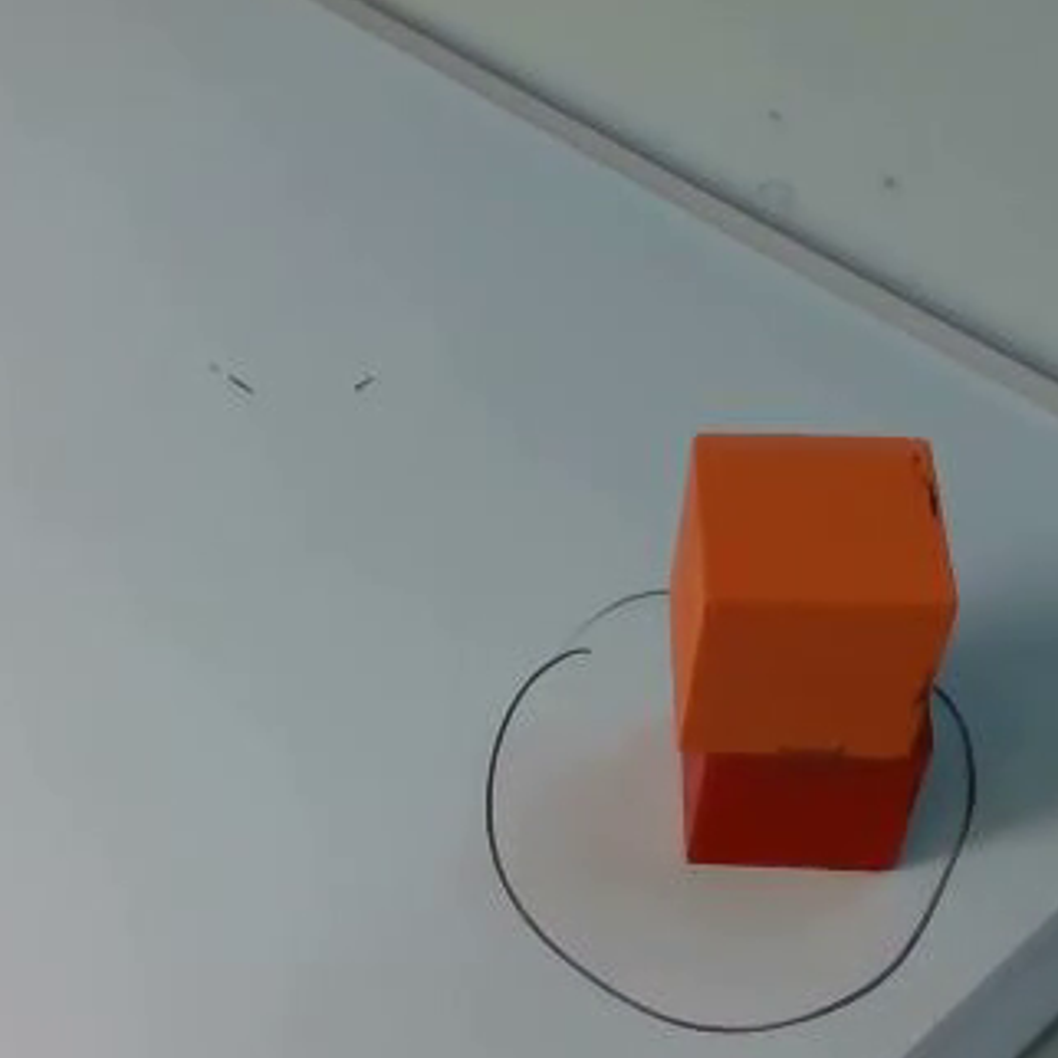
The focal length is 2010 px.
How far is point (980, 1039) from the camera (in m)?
0.45
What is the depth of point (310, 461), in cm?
57.2
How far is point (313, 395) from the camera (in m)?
0.59
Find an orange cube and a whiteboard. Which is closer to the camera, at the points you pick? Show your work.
Orange cube: at (809, 583), depth ≈ 40.2 cm
Whiteboard: at (50, 422), depth ≈ 58.2 cm
Comparison: 40.2 < 58.2
Answer: orange cube
